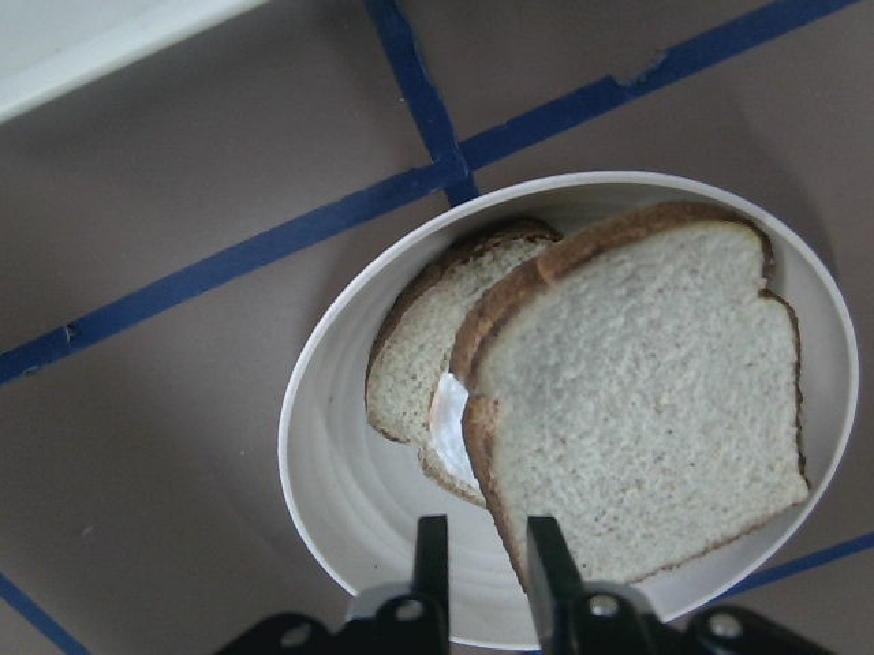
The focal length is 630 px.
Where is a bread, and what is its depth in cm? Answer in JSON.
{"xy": [626, 365], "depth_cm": 18.2}
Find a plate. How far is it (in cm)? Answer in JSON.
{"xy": [357, 490], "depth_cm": 24.0}
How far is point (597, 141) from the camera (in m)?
0.195
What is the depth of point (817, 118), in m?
0.197
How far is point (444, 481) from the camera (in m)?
0.228
